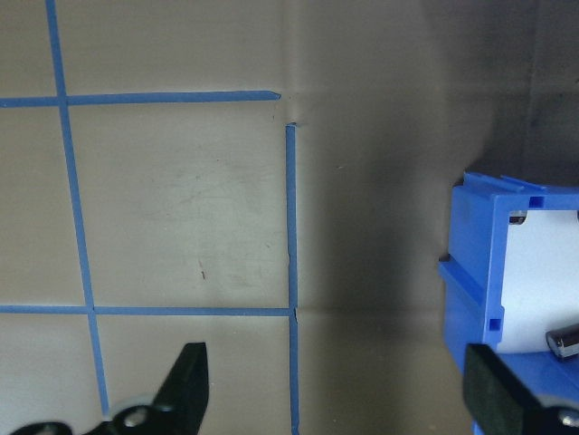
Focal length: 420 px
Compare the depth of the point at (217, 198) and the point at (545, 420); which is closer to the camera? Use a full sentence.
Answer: Of the two, the point at (217, 198) and the point at (545, 420), the one nearest the camera is the point at (545, 420).
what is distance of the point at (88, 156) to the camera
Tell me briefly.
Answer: The depth at the point at (88, 156) is 17.8 inches.
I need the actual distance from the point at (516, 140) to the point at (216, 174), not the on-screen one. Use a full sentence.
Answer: The direct distance between the point at (516, 140) and the point at (216, 174) works out to 12.1 inches.
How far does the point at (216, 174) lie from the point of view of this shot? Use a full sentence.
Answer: The picture puts the point at (216, 174) at a depth of 17.6 inches.
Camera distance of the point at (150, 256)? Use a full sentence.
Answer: Looking through the camera, the point at (150, 256) is about 18.7 inches away.
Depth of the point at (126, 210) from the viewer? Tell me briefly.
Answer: The depth of the point at (126, 210) is 18.3 inches.
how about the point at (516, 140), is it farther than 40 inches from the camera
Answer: Nope
